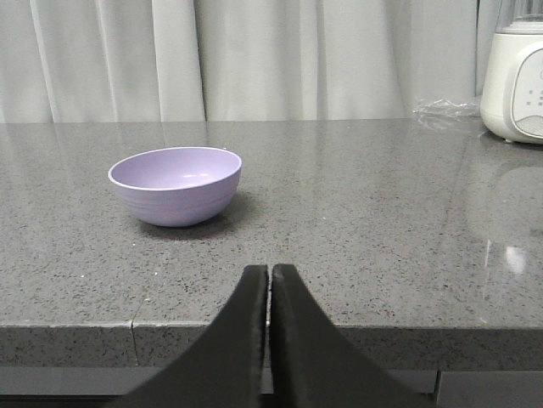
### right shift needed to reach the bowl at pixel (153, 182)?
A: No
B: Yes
A: No

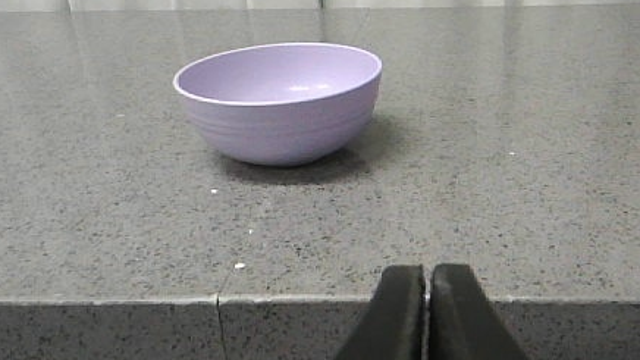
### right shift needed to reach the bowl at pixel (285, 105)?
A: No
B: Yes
A: No

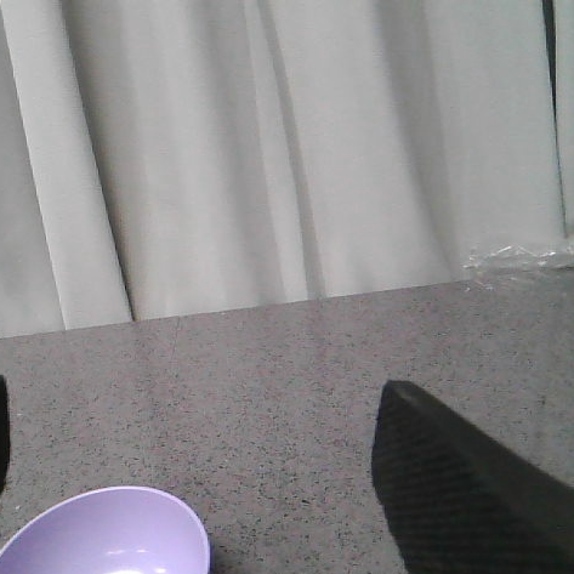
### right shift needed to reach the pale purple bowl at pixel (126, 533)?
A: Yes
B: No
B: No

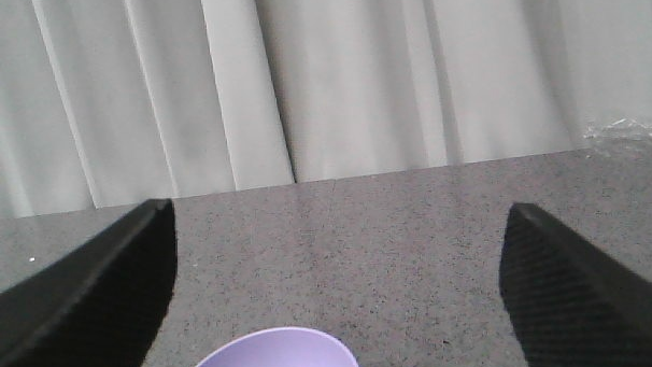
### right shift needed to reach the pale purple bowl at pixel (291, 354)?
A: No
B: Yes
A: No

